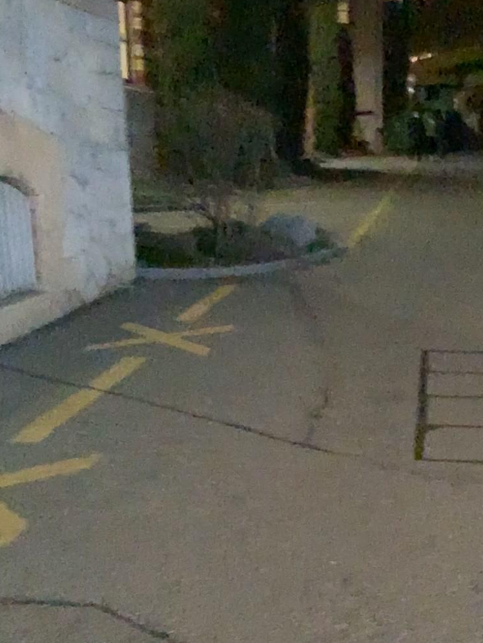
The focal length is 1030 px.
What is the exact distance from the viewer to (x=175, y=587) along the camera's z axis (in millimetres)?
3131

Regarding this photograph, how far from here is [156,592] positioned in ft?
10.2

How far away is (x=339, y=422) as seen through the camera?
15.6ft

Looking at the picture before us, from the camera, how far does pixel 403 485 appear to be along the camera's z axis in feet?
13.0

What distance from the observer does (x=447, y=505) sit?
3.75 meters
